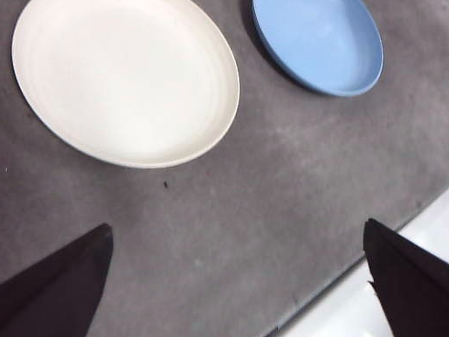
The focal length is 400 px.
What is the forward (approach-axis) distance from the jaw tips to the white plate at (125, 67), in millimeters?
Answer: around 276 millimeters
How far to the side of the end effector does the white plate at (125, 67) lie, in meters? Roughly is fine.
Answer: 0.11 meters to the left
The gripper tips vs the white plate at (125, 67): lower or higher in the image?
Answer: lower
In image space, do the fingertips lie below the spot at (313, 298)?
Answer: no
